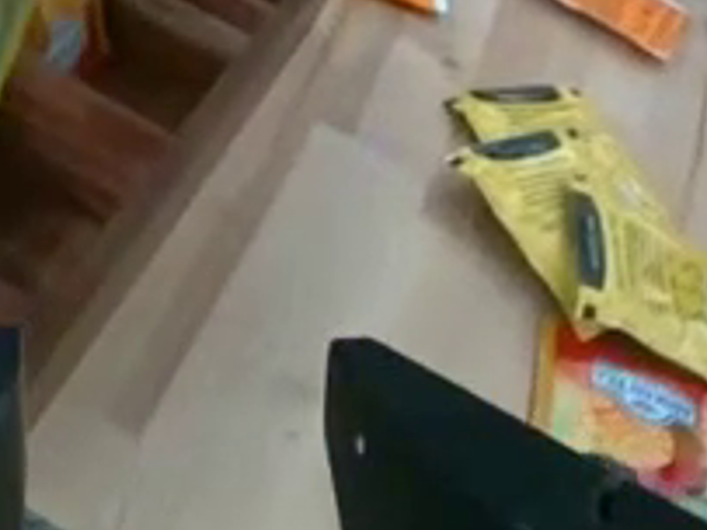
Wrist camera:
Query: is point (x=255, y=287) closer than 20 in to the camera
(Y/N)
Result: Y.
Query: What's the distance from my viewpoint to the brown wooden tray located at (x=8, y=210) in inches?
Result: That's 12 in.
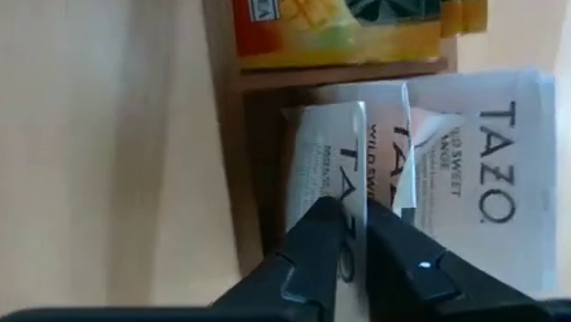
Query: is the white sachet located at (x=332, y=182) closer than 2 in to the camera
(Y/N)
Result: N.
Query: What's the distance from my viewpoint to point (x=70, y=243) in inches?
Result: That's 7 in.
